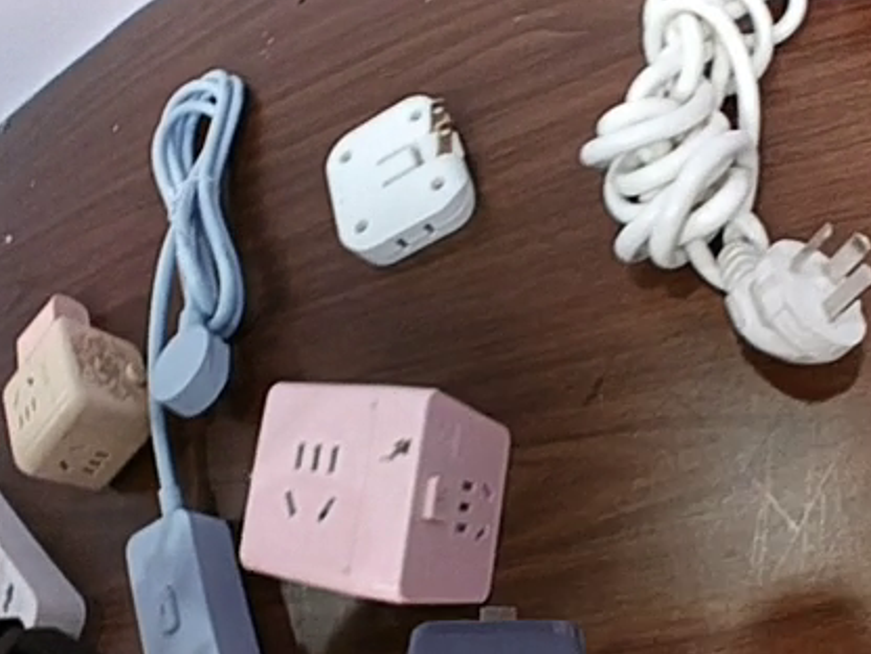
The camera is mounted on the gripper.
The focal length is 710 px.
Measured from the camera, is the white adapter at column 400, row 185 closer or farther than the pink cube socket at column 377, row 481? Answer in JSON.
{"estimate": "farther"}
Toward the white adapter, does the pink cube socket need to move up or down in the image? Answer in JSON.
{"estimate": "up"}
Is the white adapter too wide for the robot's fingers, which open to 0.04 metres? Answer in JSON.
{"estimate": true}
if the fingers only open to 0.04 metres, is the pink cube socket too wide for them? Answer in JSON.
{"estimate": true}
